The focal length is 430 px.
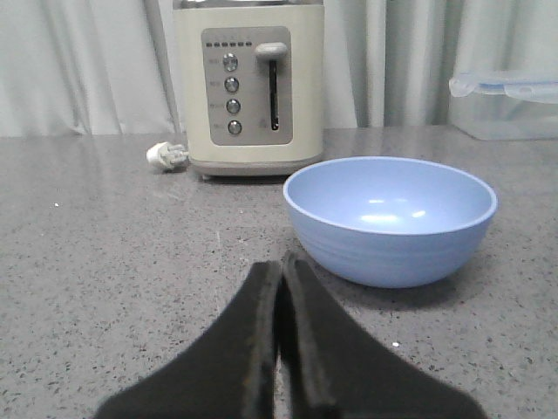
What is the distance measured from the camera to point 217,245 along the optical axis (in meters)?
0.335

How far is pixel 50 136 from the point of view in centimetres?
70.3

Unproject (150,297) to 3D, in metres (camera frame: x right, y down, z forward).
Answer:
(-0.083, 0.068, 0.274)

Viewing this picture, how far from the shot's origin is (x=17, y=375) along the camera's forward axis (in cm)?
21.5

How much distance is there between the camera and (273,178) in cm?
47.5

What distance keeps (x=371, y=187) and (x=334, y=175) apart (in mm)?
33

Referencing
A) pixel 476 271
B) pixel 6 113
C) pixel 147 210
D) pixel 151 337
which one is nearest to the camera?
pixel 151 337

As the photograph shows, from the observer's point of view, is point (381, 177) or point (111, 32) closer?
point (381, 177)

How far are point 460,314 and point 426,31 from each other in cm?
51.6

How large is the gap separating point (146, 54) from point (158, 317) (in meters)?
0.503

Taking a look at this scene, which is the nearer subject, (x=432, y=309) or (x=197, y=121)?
(x=432, y=309)

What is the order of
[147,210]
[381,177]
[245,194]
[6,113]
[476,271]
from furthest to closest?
1. [6,113]
2. [245,194]
3. [147,210]
4. [381,177]
5. [476,271]

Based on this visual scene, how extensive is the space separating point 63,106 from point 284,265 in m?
0.685

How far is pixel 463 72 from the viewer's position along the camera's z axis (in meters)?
0.673

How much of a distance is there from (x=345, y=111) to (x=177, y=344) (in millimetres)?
524

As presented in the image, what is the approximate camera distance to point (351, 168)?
0.345 m

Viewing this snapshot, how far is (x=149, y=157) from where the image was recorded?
488mm

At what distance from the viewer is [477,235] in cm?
23.9

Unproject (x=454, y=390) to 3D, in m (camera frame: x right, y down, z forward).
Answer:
(0.026, 0.029, 0.063)

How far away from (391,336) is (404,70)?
0.540m

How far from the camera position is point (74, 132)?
0.704 meters

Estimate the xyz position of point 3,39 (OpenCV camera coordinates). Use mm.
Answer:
(-417, -226, 648)

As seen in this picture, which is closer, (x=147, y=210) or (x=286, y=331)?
(x=286, y=331)
